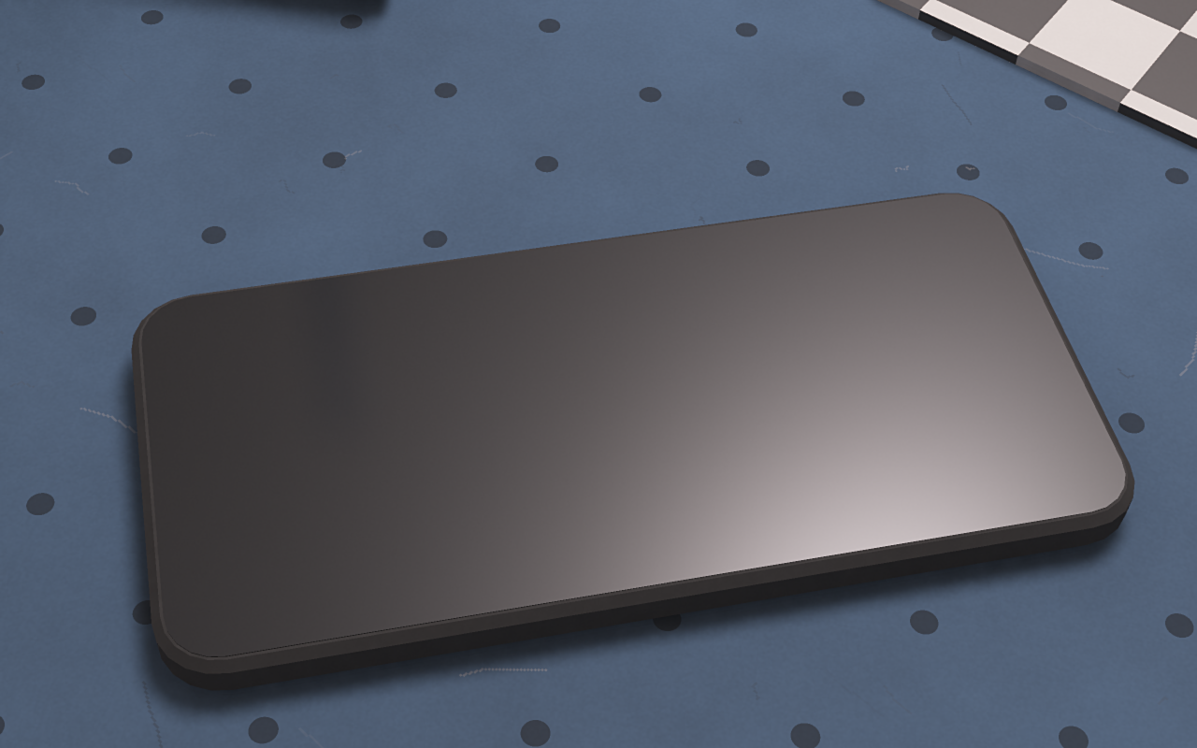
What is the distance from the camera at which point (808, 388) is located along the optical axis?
1.037 ft

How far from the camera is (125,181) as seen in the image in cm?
35.4

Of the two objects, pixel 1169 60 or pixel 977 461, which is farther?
pixel 1169 60

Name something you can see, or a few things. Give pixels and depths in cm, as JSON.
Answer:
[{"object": "phone", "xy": [605, 436], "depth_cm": 30.8}]

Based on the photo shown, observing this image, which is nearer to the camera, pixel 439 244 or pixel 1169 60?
pixel 439 244

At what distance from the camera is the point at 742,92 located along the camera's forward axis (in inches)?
14.79

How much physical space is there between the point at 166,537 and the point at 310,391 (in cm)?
3.6

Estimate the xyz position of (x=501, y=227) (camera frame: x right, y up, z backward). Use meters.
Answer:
(-0.018, 0.028, -0.349)

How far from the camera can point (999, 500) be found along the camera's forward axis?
0.30 metres

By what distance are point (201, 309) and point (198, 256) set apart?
22 mm

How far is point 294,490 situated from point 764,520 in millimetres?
76

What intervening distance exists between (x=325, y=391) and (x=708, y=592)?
74 mm

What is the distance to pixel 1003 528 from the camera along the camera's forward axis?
299mm

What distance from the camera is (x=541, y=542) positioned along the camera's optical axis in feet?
0.96

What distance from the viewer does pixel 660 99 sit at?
373 mm

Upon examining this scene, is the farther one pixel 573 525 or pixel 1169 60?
pixel 1169 60

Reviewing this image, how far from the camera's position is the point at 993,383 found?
1.043 feet

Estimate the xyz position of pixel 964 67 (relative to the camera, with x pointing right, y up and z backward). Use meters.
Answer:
(0.076, 0.063, -0.382)
